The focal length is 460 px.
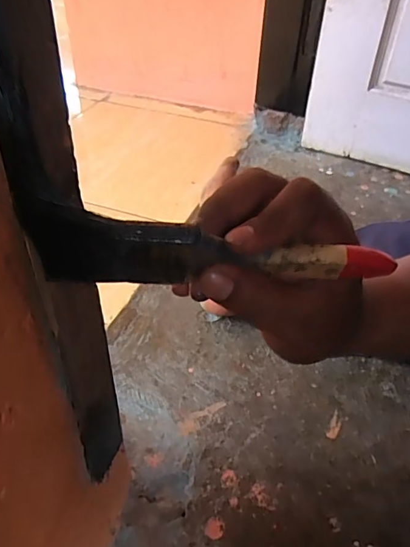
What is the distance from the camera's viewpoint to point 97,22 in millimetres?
993

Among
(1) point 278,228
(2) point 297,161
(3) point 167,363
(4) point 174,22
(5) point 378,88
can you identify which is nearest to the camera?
(1) point 278,228

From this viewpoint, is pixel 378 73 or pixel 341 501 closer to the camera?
pixel 341 501

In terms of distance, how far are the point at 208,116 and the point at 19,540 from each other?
930mm

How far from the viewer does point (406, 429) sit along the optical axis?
0.447 m

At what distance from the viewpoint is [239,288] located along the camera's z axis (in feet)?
0.701

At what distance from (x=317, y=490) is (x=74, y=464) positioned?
233 millimetres

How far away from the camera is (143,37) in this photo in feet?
3.329

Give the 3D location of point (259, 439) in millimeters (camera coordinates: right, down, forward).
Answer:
(53, 160, 439)

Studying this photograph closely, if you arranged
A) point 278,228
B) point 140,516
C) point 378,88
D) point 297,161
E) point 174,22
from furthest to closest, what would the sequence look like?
point 174,22 > point 297,161 > point 378,88 > point 140,516 > point 278,228

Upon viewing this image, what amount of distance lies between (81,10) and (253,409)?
950 mm

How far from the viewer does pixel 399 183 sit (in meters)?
0.789

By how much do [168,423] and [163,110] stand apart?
79.7 cm

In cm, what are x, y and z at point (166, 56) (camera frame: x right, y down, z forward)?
(-8.9, -50.6, 106.1)

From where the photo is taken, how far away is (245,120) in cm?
99.7

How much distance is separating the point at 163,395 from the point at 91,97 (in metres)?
0.869

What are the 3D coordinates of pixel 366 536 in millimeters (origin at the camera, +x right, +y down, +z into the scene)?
(133, 217, 376)

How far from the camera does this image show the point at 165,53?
105.6 centimetres

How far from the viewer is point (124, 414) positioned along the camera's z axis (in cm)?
45.3

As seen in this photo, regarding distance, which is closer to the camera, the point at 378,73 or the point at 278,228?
the point at 278,228

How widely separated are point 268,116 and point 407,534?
2.411ft

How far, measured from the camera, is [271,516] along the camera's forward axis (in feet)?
1.271

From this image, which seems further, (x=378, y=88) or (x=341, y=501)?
(x=378, y=88)
